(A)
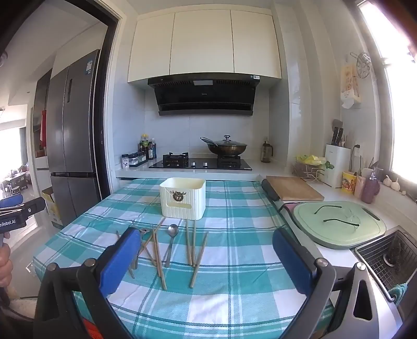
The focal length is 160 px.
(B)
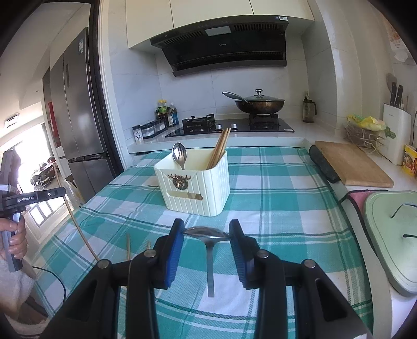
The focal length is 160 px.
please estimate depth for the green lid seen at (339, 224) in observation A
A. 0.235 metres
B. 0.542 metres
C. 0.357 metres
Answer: C
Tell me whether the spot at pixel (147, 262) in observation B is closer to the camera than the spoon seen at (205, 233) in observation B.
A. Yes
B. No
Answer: A
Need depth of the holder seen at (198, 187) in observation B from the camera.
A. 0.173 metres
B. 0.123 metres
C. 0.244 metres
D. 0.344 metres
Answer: D
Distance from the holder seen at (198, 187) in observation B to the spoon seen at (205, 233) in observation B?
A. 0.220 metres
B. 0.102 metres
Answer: A
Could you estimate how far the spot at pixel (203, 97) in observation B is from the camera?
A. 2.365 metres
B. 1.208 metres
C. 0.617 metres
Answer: B
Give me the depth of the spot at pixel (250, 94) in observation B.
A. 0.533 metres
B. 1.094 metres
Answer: B
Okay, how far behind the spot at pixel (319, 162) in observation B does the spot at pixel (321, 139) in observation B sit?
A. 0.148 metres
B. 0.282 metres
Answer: A
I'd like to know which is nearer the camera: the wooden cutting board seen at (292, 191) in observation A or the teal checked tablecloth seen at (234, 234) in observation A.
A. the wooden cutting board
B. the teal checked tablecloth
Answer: B
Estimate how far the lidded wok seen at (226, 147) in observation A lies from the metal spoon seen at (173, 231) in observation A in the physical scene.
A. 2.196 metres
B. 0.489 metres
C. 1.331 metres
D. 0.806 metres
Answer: D
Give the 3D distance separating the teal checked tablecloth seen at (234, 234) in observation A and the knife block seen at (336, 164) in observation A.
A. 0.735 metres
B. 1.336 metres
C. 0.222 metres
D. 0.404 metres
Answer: A
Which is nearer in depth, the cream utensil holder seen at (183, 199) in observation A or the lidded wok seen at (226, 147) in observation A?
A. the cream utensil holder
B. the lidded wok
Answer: A
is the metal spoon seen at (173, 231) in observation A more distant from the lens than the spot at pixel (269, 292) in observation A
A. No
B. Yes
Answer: B
